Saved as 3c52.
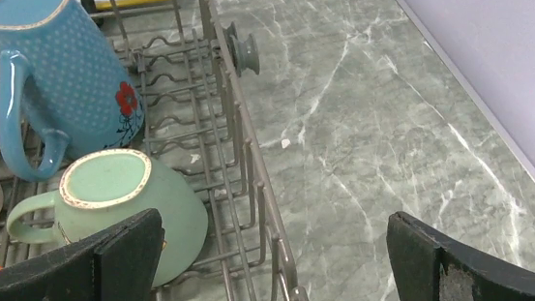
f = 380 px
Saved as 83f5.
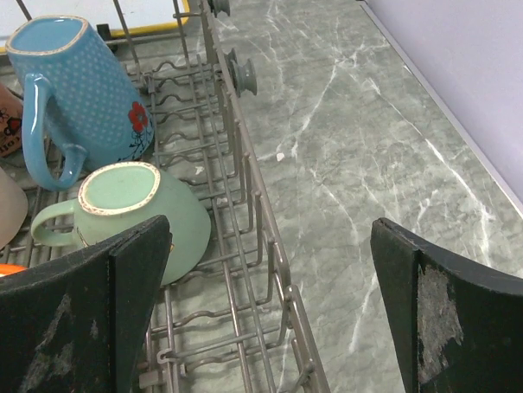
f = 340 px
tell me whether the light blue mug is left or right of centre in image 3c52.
Left.
